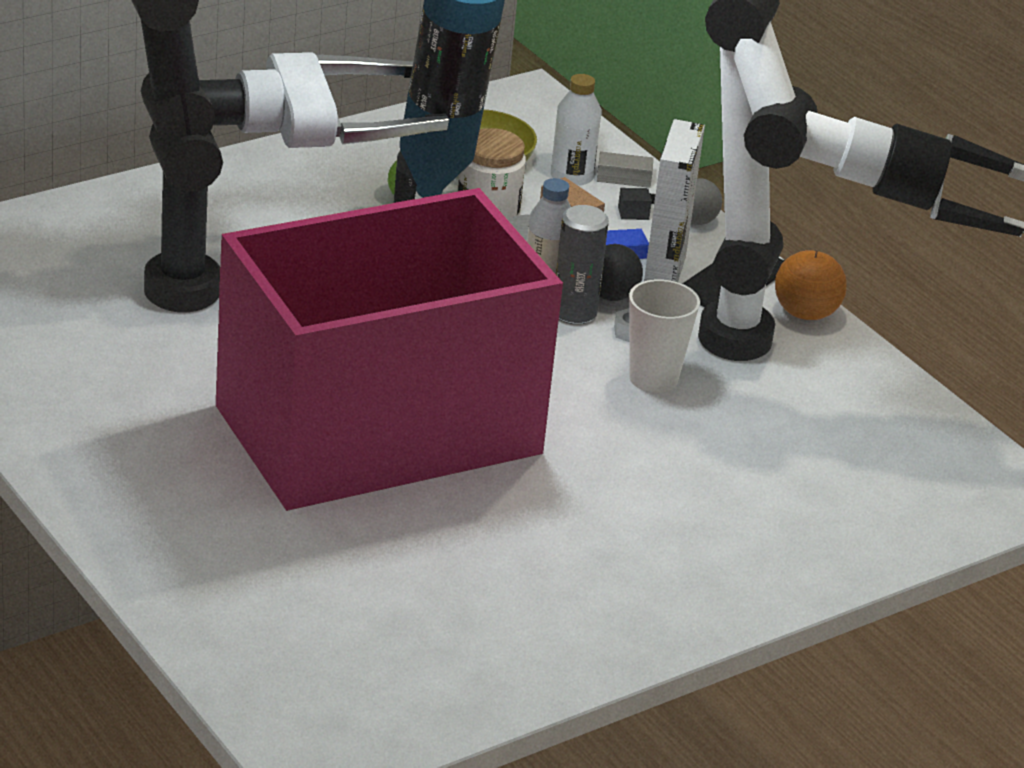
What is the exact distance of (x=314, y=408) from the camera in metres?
2.965

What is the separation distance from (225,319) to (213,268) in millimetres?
256

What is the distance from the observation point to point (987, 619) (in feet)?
13.875

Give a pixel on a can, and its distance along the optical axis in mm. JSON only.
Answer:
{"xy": [581, 262], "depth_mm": 3309}

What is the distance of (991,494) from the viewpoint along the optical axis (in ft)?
10.361

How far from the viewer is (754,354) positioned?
3.324m

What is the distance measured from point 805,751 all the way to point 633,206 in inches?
33.81

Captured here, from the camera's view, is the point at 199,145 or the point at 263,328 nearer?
the point at 263,328

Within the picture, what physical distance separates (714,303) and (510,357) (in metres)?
0.396

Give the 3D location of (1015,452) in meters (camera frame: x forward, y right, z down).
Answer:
(3.227, 0.557, 0.076)

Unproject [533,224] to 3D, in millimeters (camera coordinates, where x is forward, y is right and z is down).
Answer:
(3350, 25, -183)

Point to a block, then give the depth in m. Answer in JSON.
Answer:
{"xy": [625, 169], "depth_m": 3.619}

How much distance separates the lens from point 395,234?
3.134 metres

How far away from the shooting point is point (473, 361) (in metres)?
3.027

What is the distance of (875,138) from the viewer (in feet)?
10.199

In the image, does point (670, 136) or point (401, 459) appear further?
point (670, 136)

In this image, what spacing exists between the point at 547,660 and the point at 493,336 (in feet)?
1.184

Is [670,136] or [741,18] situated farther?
[670,136]

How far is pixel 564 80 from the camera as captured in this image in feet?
17.892
